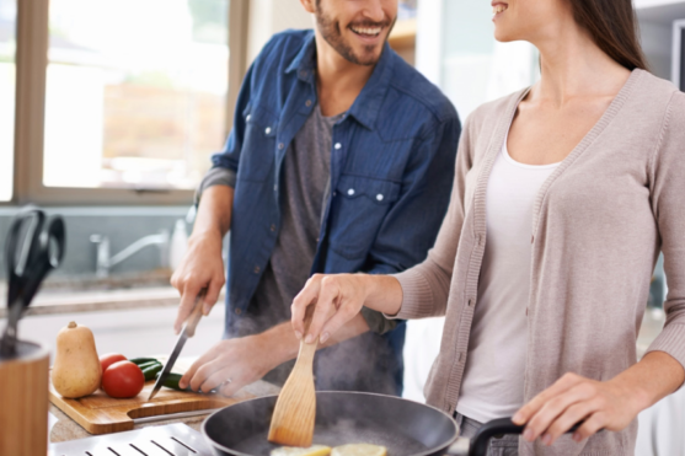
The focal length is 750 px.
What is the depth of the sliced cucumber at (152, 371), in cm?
133.1
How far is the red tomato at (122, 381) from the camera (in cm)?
121.6
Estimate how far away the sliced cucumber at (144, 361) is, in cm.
138.1
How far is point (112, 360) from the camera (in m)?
1.29
